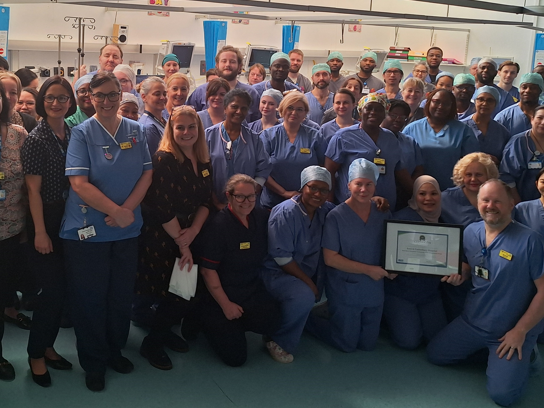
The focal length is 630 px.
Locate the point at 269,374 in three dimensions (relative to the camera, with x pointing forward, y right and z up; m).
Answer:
(3.63, -0.02, -0.98)

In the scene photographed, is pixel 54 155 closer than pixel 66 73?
Yes

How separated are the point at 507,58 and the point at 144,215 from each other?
33.3ft

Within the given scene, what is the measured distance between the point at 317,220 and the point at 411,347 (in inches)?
39.4

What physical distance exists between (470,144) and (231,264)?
2096mm

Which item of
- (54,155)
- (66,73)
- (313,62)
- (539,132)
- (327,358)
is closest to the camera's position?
(54,155)

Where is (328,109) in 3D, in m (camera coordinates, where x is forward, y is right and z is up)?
(6.02, 0.53, 0.90)

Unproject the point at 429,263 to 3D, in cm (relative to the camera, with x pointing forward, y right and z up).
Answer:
(391, 95, -36)

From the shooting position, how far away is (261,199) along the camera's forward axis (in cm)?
454

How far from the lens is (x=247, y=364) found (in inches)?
146

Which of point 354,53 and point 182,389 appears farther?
point 354,53

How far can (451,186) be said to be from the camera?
185 inches

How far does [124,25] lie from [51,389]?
713cm

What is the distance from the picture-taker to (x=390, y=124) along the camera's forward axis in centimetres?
465

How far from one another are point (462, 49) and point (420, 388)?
1041cm

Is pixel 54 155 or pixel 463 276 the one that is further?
pixel 463 276

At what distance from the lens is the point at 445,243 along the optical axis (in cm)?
388

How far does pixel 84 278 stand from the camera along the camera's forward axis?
10.3 feet

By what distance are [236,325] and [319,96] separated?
3047 millimetres

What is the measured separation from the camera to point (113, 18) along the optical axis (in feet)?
30.1

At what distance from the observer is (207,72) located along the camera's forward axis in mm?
6559

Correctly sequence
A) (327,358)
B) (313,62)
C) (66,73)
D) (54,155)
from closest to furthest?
(54,155)
(327,358)
(66,73)
(313,62)

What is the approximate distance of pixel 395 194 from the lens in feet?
14.6
